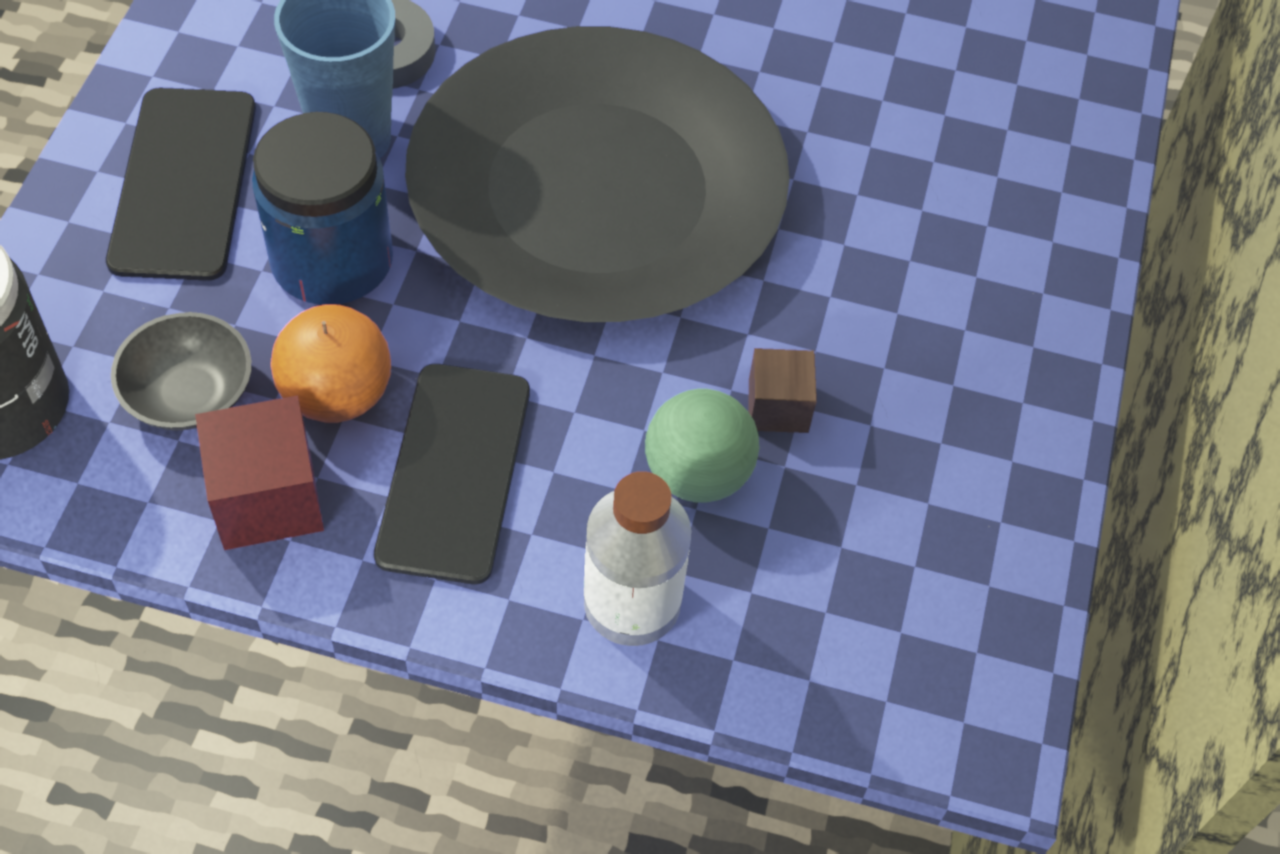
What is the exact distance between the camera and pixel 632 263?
1.121 m

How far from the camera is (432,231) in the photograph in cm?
110.3

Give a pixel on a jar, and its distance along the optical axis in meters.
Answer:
[322, 208], 1.015 meters

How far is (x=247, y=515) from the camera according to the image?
976 millimetres

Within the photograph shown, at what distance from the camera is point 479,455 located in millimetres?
1035

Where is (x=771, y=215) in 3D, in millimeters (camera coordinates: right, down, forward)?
(85, -137, 1123)

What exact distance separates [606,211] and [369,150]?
17.9 cm

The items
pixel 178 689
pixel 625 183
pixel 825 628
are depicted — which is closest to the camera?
pixel 825 628

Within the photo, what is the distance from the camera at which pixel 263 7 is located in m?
1.230

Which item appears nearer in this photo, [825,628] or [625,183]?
[825,628]

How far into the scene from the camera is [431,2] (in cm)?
124.0

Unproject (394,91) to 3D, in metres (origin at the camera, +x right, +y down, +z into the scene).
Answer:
(-0.169, -0.231, 1.194)

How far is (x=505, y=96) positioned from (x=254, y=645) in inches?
33.16

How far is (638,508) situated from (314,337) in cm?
24.0

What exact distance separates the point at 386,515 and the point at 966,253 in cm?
42.0

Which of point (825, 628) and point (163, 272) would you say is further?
point (163, 272)

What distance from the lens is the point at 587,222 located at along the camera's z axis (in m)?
1.137

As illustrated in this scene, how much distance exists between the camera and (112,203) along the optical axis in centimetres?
113.2
